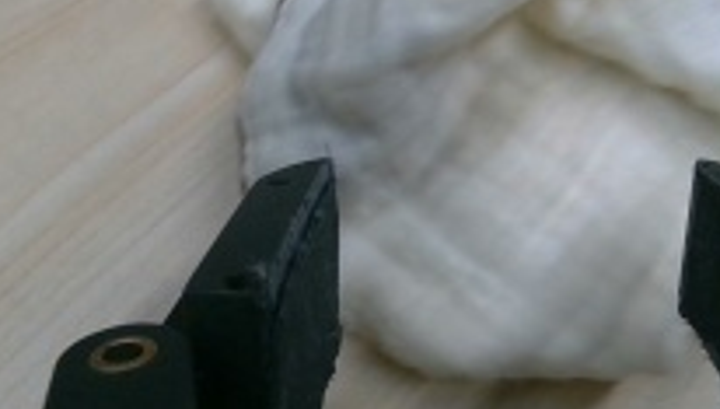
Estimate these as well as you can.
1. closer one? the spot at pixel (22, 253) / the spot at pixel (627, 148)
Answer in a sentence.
I'd say the spot at pixel (627, 148).
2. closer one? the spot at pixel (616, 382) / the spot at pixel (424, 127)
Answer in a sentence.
I'd say the spot at pixel (424, 127).
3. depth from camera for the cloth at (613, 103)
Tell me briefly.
10 centimeters from the camera.
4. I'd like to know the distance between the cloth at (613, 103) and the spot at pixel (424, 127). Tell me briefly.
Just about 3 centimeters.
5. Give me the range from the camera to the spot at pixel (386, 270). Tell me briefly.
Roughly 10 centimeters.
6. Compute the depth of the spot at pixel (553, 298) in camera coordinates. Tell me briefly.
Maybe 10 centimeters.
